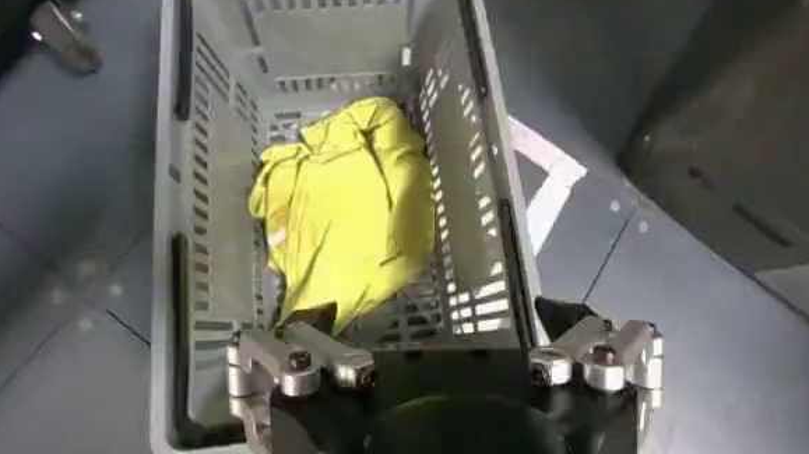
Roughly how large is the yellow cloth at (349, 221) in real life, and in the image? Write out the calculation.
Real span ~ 24.4 cm
Edge pixels: (320, 120), (374, 305)
Span in pixels = sqrt((374 - 320)**2 + (305 - 120)**2) = 193 px
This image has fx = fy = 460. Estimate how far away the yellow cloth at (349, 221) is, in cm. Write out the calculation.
Depth = focal length * real span / span in pixels = 460 * 24.4 / 193 = 58.2 cm
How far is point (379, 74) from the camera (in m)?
0.614
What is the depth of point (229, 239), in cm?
48.9
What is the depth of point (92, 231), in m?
0.585
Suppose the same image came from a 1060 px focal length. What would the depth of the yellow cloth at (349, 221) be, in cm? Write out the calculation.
Depth = focal length * real span / span in pixels = 1060 * 24.4 / 193 = 134.0 cm
